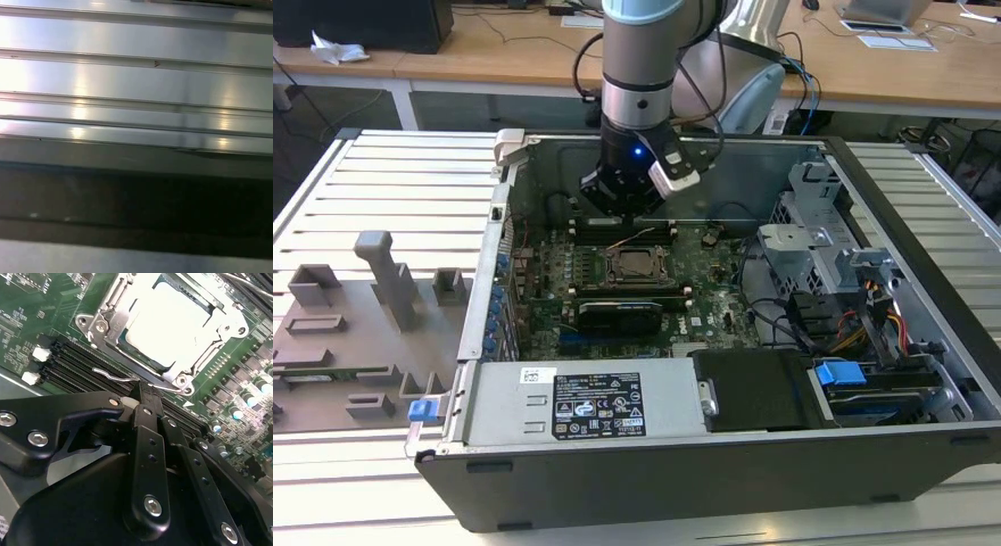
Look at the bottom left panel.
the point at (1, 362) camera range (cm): 16
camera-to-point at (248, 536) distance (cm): 8
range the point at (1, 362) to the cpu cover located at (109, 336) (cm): 9
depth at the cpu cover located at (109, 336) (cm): 15
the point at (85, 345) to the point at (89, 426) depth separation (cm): 6
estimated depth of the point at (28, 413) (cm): 8
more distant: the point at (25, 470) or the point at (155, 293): point at (155, 293)
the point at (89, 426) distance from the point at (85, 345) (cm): 8
